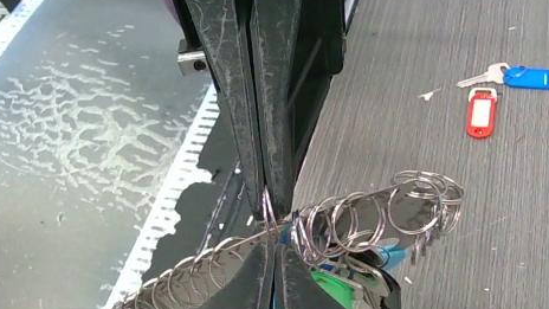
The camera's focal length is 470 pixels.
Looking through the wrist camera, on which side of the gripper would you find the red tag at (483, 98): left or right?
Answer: right
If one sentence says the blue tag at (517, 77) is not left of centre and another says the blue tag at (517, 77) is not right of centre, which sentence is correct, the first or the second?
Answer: the first
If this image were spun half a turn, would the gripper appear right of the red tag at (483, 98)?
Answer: yes
